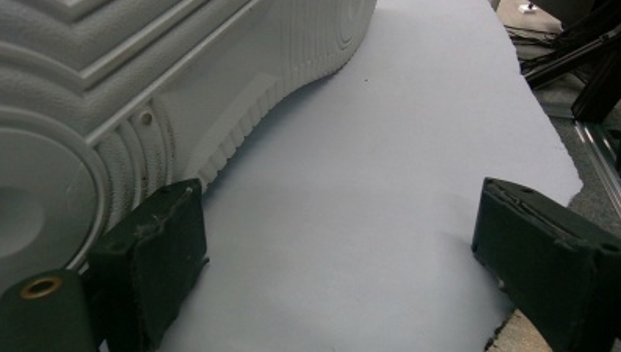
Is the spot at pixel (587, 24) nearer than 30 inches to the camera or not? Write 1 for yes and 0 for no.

0

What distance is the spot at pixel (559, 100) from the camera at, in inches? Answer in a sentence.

The range from the camera to the spot at pixel (559, 100) is 48.9 inches.

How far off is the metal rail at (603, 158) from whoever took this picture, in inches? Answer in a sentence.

From the lens, the metal rail at (603, 158) is about 40.7 inches away.

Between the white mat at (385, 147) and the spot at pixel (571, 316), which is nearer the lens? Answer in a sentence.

Between the white mat at (385, 147) and the spot at pixel (571, 316), the nearer to the camera turns out to be the spot at pixel (571, 316).

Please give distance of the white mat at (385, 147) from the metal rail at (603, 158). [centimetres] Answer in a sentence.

A straight line from the white mat at (385, 147) to the metal rail at (603, 158) would be 124.5 centimetres long.

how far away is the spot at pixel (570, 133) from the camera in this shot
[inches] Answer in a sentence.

Relative to the camera, the spot at pixel (570, 133) sits at a depth of 43.9 inches.

